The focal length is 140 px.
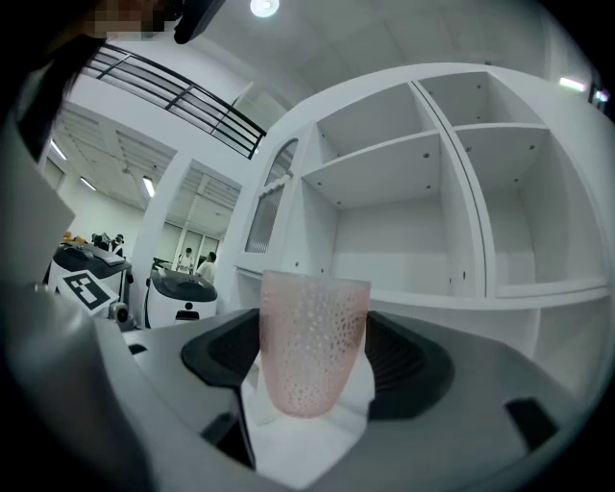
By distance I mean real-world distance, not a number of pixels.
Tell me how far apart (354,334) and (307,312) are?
32 mm

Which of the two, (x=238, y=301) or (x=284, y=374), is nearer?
(x=284, y=374)

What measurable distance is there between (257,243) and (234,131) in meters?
2.595

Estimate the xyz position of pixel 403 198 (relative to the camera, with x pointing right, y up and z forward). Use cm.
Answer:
(31.4, 15.2, 43.3)

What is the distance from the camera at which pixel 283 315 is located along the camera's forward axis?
71 mm

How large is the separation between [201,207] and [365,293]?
13.864ft

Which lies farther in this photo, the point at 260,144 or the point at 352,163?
the point at 260,144

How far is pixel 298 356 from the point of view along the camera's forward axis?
66 mm

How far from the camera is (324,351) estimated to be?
0.218 ft

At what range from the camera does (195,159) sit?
4.598 ft

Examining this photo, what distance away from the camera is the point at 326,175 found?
0.413 metres

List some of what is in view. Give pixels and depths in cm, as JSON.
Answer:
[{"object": "pink dimpled cup", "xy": [312, 341], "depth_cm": 6.6}]

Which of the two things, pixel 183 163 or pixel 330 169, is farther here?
pixel 183 163

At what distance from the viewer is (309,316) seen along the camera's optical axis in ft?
0.221

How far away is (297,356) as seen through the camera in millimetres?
67

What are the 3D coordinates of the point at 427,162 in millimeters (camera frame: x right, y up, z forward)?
(285, 197, 271)

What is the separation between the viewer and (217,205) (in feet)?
9.531

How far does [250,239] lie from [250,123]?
8.965ft
